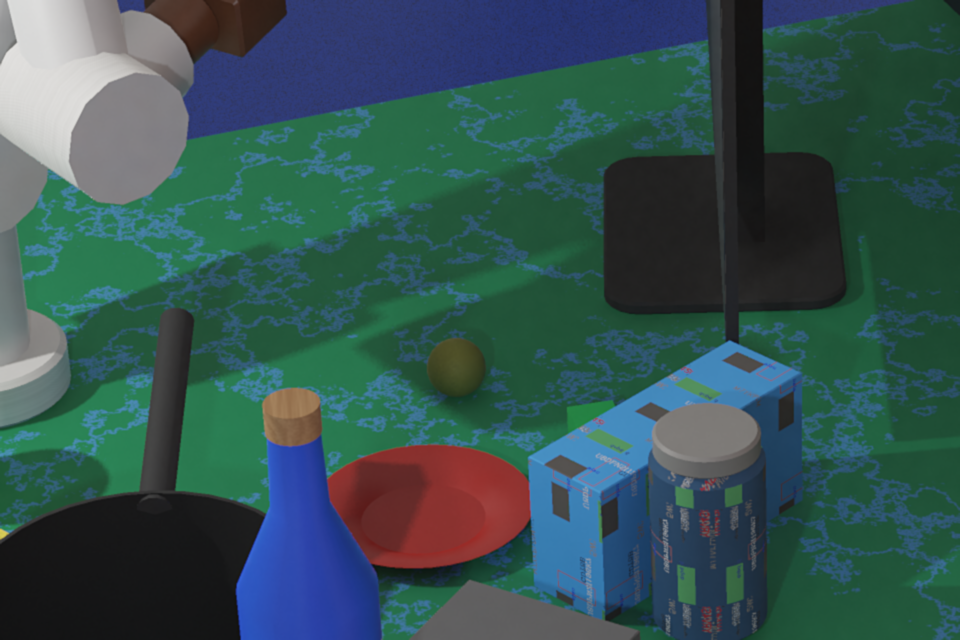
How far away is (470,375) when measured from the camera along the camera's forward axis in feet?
8.063

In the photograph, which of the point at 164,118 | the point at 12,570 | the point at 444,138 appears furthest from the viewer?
the point at 444,138

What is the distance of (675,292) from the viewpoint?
2567 millimetres

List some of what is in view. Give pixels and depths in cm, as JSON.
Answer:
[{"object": "box", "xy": [613, 477], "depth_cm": 220.8}, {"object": "jar", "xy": [708, 523], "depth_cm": 216.6}]

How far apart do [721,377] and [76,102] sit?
437 mm

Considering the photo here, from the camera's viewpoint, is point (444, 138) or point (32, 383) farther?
point (444, 138)

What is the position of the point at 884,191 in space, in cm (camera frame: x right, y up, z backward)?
(29.8, 9.5, -269.9)

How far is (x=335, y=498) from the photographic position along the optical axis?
2.357 metres

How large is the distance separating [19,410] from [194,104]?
185.9 centimetres

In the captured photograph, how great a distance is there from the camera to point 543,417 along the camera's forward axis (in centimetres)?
245.2

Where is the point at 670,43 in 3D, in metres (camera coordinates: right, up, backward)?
(0.227, 0.330, -4.379)

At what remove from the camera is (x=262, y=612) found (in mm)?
1940

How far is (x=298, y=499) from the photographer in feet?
6.300

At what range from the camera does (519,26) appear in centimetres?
443.9

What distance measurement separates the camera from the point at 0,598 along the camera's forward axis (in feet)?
7.067

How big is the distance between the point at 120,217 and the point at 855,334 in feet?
1.860

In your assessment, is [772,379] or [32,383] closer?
[772,379]

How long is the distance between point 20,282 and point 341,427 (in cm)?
23.8
